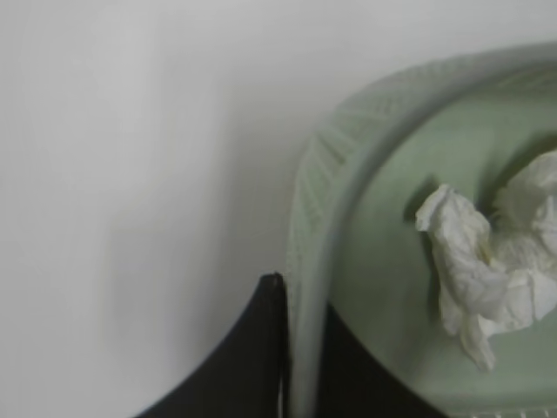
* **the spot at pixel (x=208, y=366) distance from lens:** 76 millimetres
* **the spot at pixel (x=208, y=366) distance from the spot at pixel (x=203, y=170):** 104 millimetres
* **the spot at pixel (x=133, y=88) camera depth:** 161 millimetres
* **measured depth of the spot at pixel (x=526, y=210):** 157 millimetres
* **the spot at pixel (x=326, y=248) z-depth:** 164 millimetres
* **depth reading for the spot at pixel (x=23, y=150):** 163 millimetres
